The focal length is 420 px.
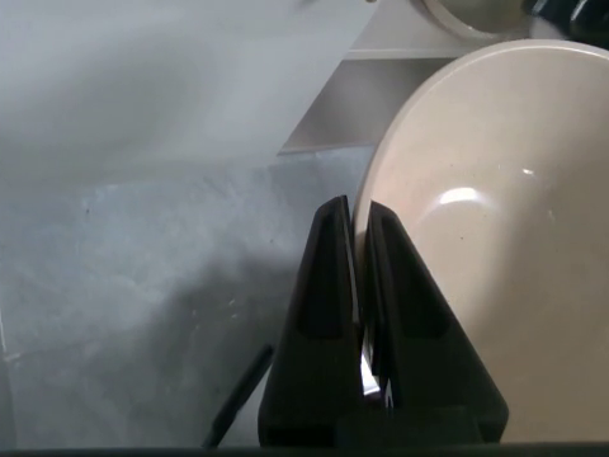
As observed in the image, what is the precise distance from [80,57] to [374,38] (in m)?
0.27

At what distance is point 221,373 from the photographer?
72.3 cm

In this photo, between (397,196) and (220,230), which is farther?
(220,230)

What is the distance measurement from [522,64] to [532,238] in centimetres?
7.7

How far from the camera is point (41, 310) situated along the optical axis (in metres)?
0.65

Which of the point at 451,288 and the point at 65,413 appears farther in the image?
the point at 65,413

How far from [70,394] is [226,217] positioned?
0.37 metres

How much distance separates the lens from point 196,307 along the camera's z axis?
2.365 ft

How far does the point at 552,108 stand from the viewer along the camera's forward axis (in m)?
0.15

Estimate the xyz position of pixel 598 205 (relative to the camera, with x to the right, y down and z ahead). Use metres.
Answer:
(0.122, -0.010, 0.165)

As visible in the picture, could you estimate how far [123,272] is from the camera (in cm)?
69.4

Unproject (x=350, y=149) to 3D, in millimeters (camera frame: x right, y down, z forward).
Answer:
(96, -161, 843)

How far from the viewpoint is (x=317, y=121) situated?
2.384 feet

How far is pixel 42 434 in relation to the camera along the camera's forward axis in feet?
2.10

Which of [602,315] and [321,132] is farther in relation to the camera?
[321,132]

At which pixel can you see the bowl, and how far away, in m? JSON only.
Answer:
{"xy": [543, 265], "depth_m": 0.174}

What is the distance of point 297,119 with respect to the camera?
1.676ft

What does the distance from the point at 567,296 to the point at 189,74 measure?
0.32m
